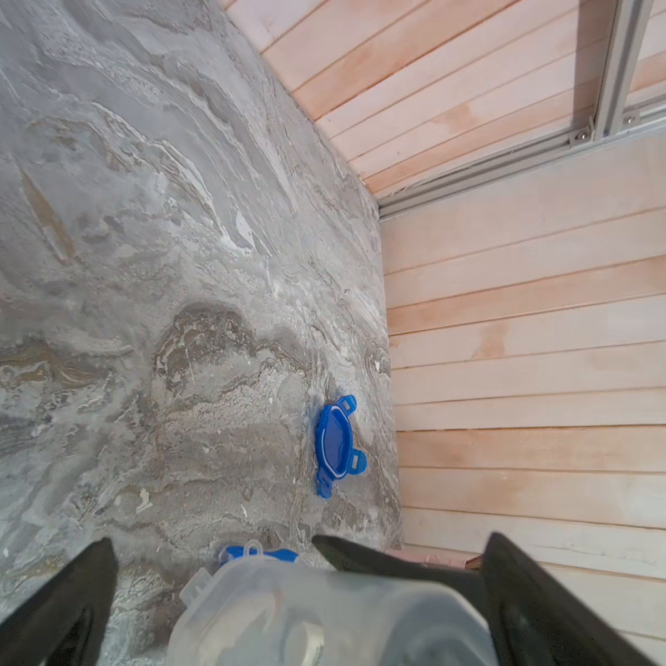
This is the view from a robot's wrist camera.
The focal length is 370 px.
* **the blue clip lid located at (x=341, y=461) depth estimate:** 0.473 metres.
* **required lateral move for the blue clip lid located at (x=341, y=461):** Right.
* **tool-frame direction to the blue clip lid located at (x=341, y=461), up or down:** Down.
